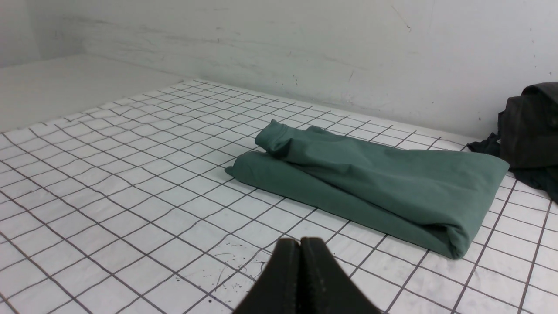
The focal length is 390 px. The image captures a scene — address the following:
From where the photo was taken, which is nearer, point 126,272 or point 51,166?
point 126,272

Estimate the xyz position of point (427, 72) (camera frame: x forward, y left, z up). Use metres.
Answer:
(0.739, -0.262, 0.171)

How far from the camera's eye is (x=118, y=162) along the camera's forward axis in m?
0.613

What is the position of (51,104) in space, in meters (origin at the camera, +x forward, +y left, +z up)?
(0.844, 0.500, 0.127)

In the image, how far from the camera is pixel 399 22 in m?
0.732

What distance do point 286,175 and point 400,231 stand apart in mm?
161

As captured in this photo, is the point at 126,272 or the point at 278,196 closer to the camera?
the point at 126,272

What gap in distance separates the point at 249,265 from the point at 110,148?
0.382 metres

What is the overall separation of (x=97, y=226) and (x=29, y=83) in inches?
28.96

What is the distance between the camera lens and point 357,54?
0.802 m

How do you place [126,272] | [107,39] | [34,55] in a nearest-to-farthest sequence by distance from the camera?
[126,272]
[107,39]
[34,55]

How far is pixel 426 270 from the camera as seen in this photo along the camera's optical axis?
40.3 cm

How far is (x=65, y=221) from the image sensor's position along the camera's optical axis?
46.7 cm

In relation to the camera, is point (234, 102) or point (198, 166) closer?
point (198, 166)

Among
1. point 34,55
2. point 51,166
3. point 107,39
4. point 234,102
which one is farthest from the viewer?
point 34,55

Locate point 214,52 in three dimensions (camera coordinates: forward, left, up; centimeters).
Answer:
(101.9, 18.8, 28.7)

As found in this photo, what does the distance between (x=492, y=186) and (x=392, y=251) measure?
0.175 m

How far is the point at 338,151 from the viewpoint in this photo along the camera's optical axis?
543 mm

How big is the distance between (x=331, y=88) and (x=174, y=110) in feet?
1.120

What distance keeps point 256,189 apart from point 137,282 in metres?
0.206

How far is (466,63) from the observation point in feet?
2.281

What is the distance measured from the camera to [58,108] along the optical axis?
814 mm

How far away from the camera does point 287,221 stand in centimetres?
47.7
